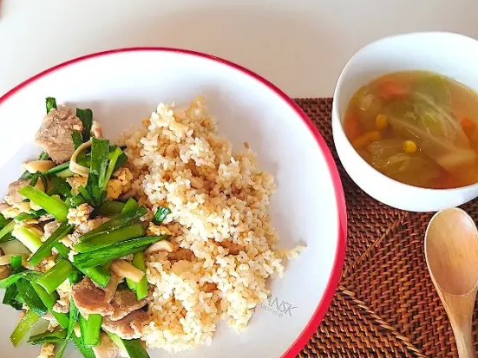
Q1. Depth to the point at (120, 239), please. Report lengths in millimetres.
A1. Approximately 383 mm.

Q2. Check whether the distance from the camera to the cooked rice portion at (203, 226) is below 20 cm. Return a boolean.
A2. False

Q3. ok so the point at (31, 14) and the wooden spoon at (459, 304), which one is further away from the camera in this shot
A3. The point at (31, 14).

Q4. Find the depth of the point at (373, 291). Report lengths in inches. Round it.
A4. Approximately 16 in.

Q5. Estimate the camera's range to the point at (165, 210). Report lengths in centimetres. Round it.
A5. Approximately 40 cm.

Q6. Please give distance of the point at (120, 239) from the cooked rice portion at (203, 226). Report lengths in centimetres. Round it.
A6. Approximately 5 cm.

